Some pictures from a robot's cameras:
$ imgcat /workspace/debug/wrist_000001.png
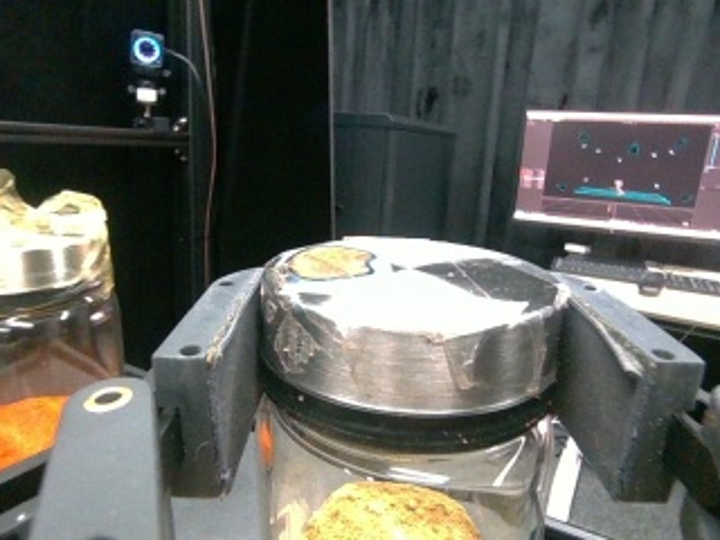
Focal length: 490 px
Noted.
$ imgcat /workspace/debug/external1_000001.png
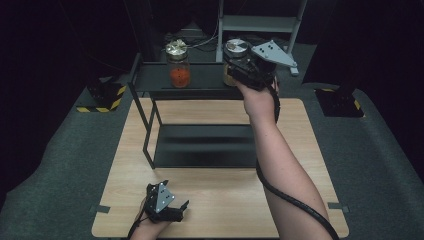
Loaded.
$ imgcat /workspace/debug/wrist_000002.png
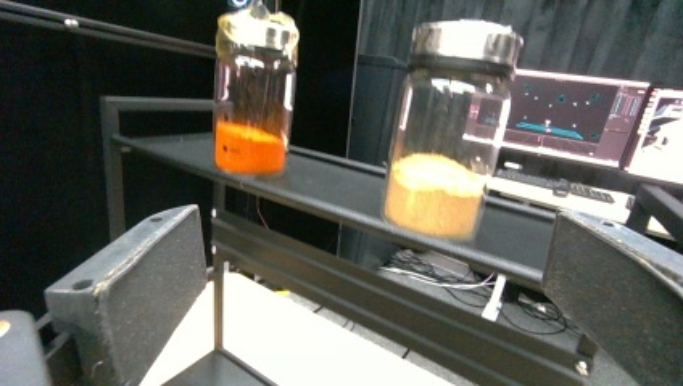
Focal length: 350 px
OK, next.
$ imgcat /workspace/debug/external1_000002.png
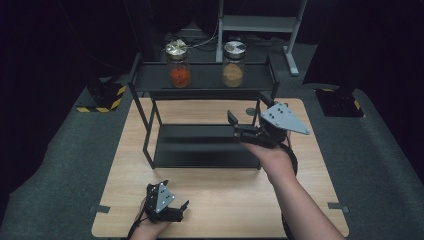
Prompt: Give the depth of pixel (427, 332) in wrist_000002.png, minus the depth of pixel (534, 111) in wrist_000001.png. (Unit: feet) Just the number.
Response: -5.1

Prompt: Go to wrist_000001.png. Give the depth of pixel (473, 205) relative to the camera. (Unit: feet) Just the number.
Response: 7.3

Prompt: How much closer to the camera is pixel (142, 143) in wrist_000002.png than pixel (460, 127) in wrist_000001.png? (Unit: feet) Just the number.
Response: 6.2

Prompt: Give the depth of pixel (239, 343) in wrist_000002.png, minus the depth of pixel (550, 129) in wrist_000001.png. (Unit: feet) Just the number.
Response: -4.4

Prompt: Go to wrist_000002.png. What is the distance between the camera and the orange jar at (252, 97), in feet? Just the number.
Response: 0.8

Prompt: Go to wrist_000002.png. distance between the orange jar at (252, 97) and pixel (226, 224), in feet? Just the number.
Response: 0.6

